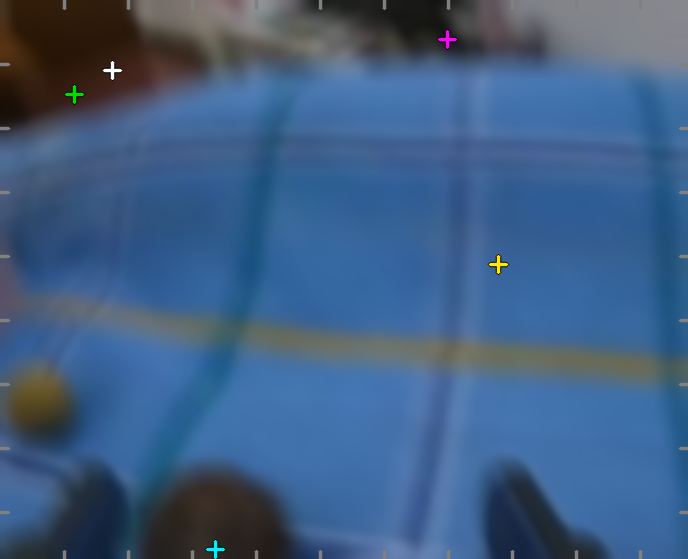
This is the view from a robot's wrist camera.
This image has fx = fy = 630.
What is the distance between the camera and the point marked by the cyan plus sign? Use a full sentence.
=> From the lens, the point marked by the cyan plus sign is about 5.3 inches away.
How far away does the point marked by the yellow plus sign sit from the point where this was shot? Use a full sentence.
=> The photo places the point marked by the yellow plus sign at a depth of 8.8 inches.
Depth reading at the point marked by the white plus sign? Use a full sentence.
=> The range from the camera to the point marked by the white plus sign is 147.3 inches.
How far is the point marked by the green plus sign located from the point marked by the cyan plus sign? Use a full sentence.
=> From the point marked by the green plus sign to the point marked by the cyan plus sign it is 153.4 inches.
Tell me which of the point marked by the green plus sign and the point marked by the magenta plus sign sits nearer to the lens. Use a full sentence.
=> In the comparison between the point marked by the green plus sign and the point marked by the magenta plus sign, the closer to the camera is the point marked by the magenta plus sign.
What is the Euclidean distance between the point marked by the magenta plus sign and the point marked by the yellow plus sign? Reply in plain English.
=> Straight-line distance, the point marked by the magenta plus sign to the point marked by the yellow plus sign: 56.2 inches.
